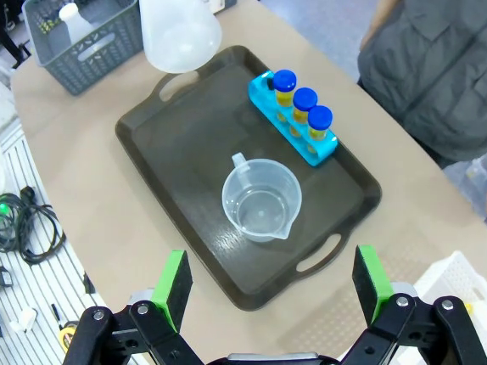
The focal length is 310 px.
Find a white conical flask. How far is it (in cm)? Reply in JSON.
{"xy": [181, 30], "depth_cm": 25.7}
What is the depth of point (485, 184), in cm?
138.3
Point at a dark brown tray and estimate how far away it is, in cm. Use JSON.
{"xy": [181, 140], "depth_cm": 51.2}
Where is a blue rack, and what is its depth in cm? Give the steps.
Pixel: (262, 97)
Endpoints: (252, 79), (329, 156)
Size in pixels = √((329 − 252)² + (156 − 79)²) = 109 px
True size ≈ 17.6 cm
Depth = focal length × true size / size in pixels = 310 × 17.6 / 109 = 50.1 cm
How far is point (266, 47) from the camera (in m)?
0.590
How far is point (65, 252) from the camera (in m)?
0.570
